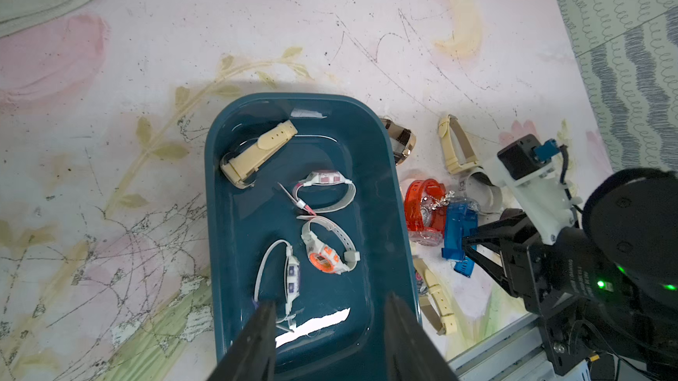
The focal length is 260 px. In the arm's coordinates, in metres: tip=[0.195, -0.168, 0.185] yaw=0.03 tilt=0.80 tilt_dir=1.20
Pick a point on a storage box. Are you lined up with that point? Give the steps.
Storage box: pixel (216, 222)
Going straight down, the gripper lands at: (265, 269)
Gap right in the picture ≈ -0.045 m
Gap up in the picture ≈ 0.037 m
Picture right, in the arm's axes = (cos(yaw), sin(yaw)) = (cos(0.03), sin(0.03)) = (1.000, 0.030)
Picture up, in the arm's axes = (-sin(yaw), cos(yaw)) = (-0.030, 1.000)
Move = gap right · picture right + gap up · picture up = -0.045 · (1.000, 0.030) + 0.037 · (-0.030, 1.000) = (-0.046, 0.036) m
Target = tip + move = (0.195, -0.168) + (-0.046, 0.036) = (0.149, -0.132) m
Distance to move = √((-0.046)² + 0.036²) = 0.058 m
Lined up (within 0.02 m)? 0.058 ≥ 0.02, so no
